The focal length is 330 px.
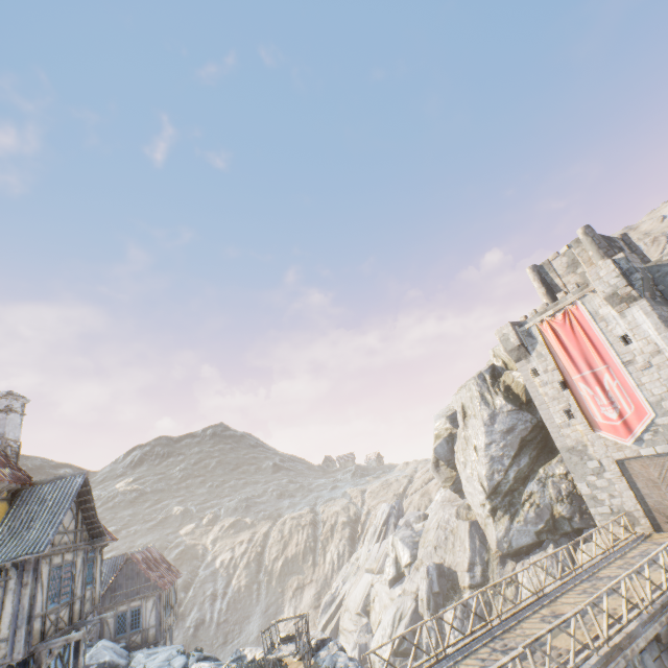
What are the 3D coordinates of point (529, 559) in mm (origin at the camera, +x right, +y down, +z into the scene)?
(14648, 16914, 25000)

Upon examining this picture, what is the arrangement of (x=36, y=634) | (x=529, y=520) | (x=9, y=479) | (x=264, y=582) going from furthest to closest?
(x=264, y=582)
(x=529, y=520)
(x=9, y=479)
(x=36, y=634)

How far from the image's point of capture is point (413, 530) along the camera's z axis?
1545 inches

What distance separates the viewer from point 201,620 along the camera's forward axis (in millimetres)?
44031

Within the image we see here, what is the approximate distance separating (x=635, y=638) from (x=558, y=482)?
15.2 meters

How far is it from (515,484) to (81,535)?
93.3 feet

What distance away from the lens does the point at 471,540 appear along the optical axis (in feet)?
98.5

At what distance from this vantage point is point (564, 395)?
22891 mm

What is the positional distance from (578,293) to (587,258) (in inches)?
258

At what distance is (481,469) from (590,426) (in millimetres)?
9744

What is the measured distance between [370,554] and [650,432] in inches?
1406

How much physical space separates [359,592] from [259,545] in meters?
27.2

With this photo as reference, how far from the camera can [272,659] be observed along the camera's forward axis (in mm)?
14750

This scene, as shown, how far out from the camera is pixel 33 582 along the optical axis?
12.3m

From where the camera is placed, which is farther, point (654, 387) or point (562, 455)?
point (562, 455)

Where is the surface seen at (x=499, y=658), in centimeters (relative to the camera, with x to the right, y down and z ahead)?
(565, 1108, 1141)

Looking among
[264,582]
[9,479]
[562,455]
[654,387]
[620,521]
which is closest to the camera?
[9,479]

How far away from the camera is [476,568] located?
28.3 m

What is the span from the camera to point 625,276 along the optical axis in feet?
64.2

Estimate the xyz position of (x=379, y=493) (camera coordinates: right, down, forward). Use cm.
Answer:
(924, 3241, 6800)

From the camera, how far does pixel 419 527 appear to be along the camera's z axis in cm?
3912

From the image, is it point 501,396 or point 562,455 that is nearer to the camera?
point 562,455

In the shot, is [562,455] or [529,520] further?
[529,520]
